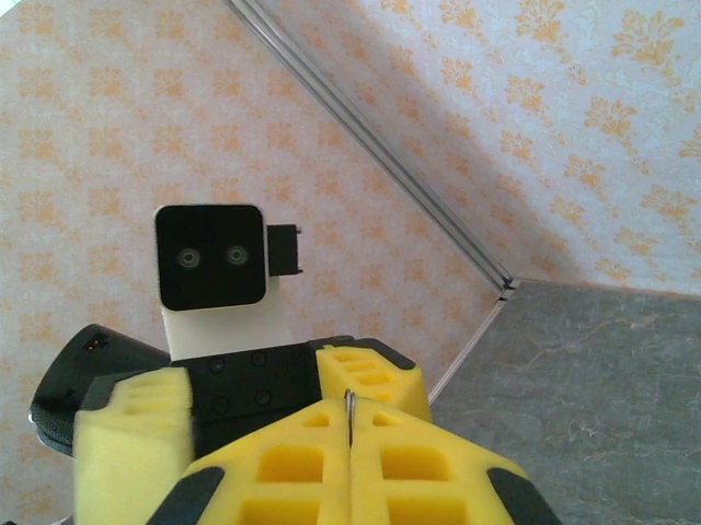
> distance camera the surface at 617,325
Roughly is fine. Say it as you would aloud.
Six hundred six millimetres.
> From this vantage point, how far off is the surface at 249,476? Roughly is fine. Say it as you would aloud.
Sixty-two millimetres.
> Looking at this photo, is the surface at 49,362 or the surface at 496,97 farther from where the picture was taken?
The surface at 49,362.
> Could you check if the surface at 355,289 is closer to the camera than 1000 millimetres? Return a boolean.
True
> Estimate, in the real 3D scene, the distance from the surface at 49,362 to the surface at 487,491. Roughly is fine. Say it as you would aloud.
Eight hundred five millimetres.
